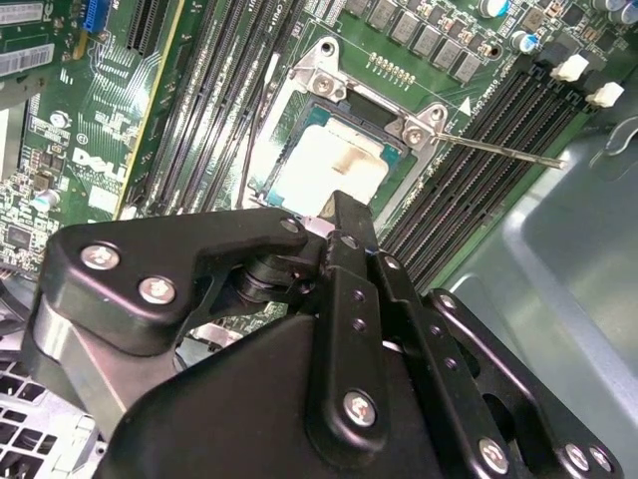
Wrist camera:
[request] If you stretched a string from the surface at (624, 198) straight to the surface at (115, 32), how long would it be? (Unit: metres) Reply in plain English.
[reply] The 3D distance between the surface at (624, 198) and the surface at (115, 32) comes to 0.218 m.
[request] If you stretched a string from the surface at (339, 208) straight to the surface at (500, 156), how long would it be? (Unit: metres) Reply in plain English.
[reply] The 3D distance between the surface at (339, 208) and the surface at (500, 156) comes to 0.087 m.
[request] If you stretched a string from the surface at (493, 444) straight to the surface at (552, 241), how long would it be? (Unit: metres) Reply in plain English.
[reply] The 3D distance between the surface at (493, 444) and the surface at (552, 241) comes to 0.136 m.
[request] From where this photo was taken, how far away is the surface at (493, 444)? (Unit: metres) Reply in plain English.
[reply] Measured from the camera, the surface at (493, 444) is 0.071 m away.
